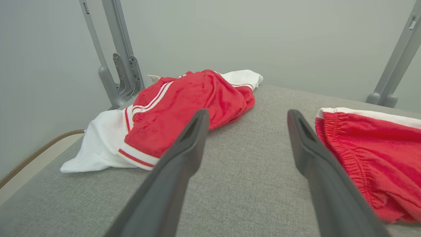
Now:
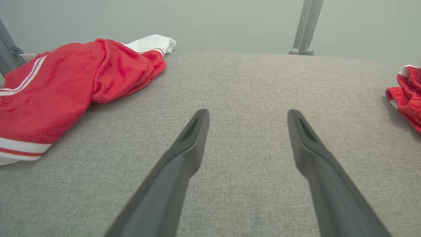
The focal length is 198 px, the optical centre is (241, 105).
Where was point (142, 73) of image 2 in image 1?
[239, 110]
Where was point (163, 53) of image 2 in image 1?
[253, 89]
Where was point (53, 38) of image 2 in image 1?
[160, 53]
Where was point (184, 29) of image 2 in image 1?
[266, 60]
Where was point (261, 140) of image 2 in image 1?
hidden
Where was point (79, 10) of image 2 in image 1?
[184, 35]
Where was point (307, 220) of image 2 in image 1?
out of view
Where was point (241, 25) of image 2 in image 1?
[322, 62]
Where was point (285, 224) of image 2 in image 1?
out of view
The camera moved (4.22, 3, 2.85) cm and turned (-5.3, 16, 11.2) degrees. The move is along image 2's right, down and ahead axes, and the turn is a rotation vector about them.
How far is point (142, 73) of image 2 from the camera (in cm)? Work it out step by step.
Same point in image 1: (239, 110)
Lens distortion: small
With the camera's turn undone = (239, 110) rotated by (5.3, -16, -11.2) degrees = (182, 97)
Shift in x = 182 - 142 = 40 px
Pixels from centre = 182 - 241 = -59 px
Depth = (focal length * move right - pixels from centre * move ahead) / shift = (198 * 4.22 - (-59) * 2.85) / 40 = (835.56 - (-168.15)) / 40 = 1003.71 / 40 = 25.1 cm
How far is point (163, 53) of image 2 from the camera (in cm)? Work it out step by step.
Same point in image 1: (253, 89)
Lens distortion: small
With the camera's turn undone = (253, 89) rotated by (5.3, -16, -11.2) degrees = (192, 73)
Shift in x = 192 - 163 = 29 px
Pixels from centre = 192 - 241 = -49 px
Depth = (focal length * move right - pixels from centre * move ahead) / shift = (198 * 4.22 - (-49) * 2.85) / 29 = (835.56 - (-139.65)) / 29 = 975.21 / 29 = 33.6 cm
